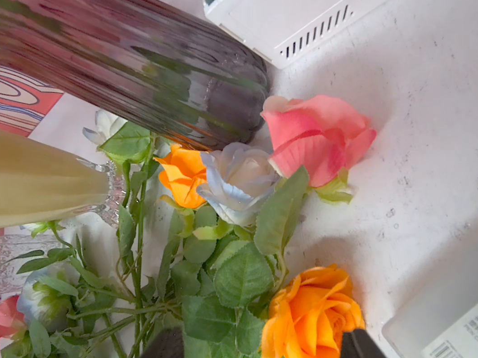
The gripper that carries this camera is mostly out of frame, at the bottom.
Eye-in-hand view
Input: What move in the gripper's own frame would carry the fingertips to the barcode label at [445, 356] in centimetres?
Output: Right by 9.0 centimetres; down by 5.9 centimetres; forward by 3.8 centimetres.
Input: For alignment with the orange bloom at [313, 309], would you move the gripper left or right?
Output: Right.
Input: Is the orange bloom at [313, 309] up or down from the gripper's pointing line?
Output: Down.
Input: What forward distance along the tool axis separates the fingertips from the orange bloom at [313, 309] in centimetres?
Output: 6.4 centimetres.
